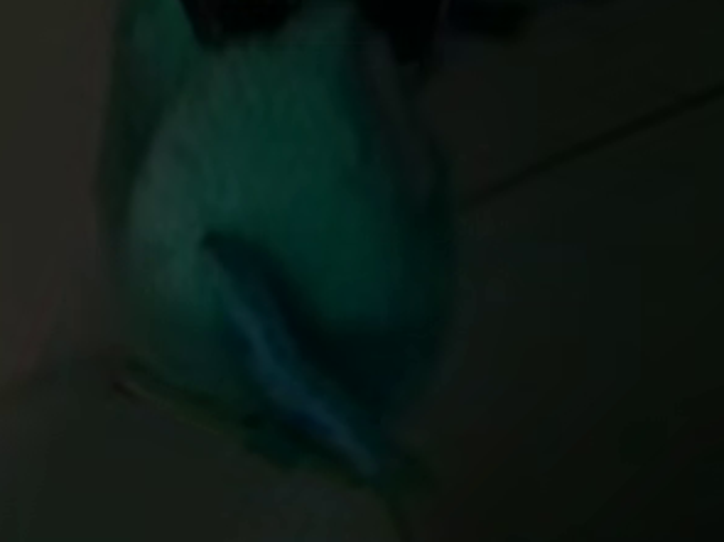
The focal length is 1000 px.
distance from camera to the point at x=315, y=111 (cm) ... 8.2
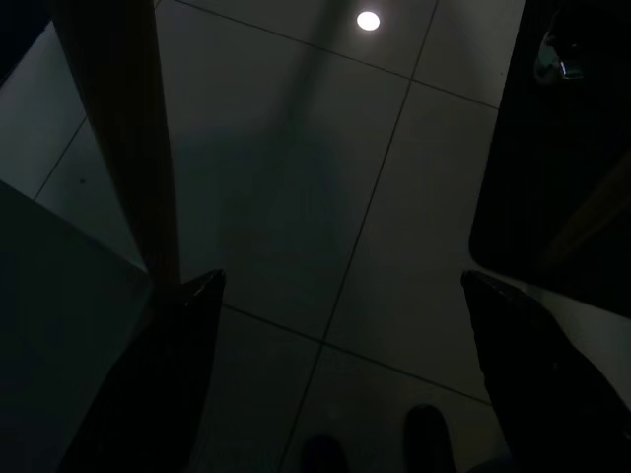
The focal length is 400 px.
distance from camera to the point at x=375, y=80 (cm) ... 87.4
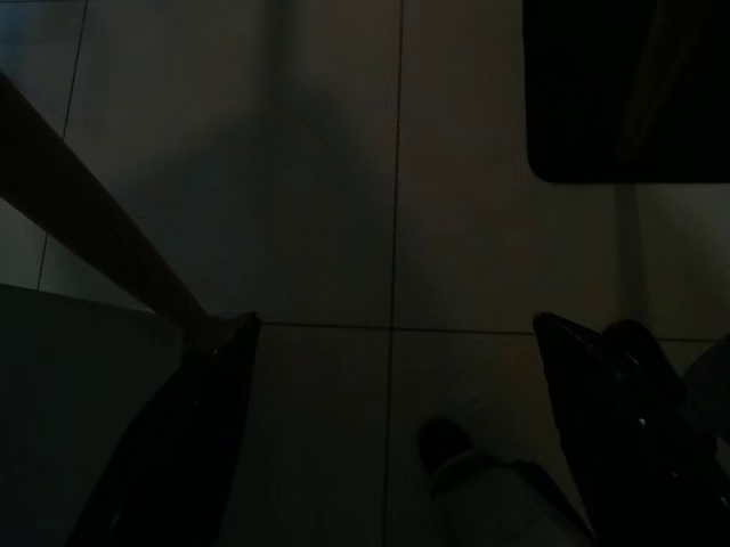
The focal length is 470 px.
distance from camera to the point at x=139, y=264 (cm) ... 40.7
